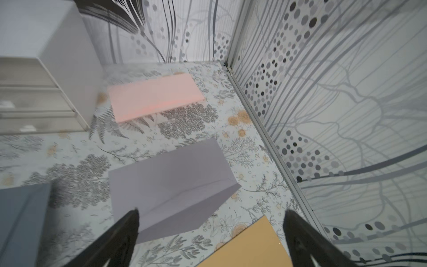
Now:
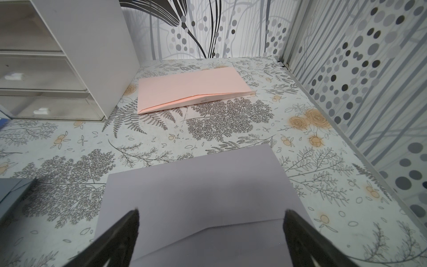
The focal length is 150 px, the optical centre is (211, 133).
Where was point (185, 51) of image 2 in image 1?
[145, 55]
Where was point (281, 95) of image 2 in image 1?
[224, 99]
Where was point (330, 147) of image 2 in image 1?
[249, 136]
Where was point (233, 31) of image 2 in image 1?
[187, 40]
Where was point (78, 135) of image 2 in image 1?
[68, 144]
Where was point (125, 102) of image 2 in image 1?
[101, 111]
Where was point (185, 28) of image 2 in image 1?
[144, 36]
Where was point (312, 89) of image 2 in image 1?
[246, 90]
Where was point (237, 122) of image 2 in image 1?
[194, 123]
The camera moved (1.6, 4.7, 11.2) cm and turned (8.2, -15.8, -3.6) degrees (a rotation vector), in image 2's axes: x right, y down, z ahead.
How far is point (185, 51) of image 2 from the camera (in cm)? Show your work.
Match in image 1: (145, 55)
Lens distortion: small, but non-square pixels can throw off triangulation
Depth by eye ~ 40.7 cm
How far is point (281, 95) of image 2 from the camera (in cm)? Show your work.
Match in image 1: (224, 99)
Lens distortion: small
Without the rotation = (224, 99) rotated by (-8.2, 15.8, 3.6) degrees = (269, 122)
Shift in y = 122 - 95 = 27 px
Pixels from centre = 122 - 133 = -11 px
Depth = (focal length * move down - pixels from centre * move ahead) / shift = (150 * 4.7 - (-11) * 11.2) / 27 = (705 - (-123.2)) / 27 = 828.2 / 27 = 30.7 cm
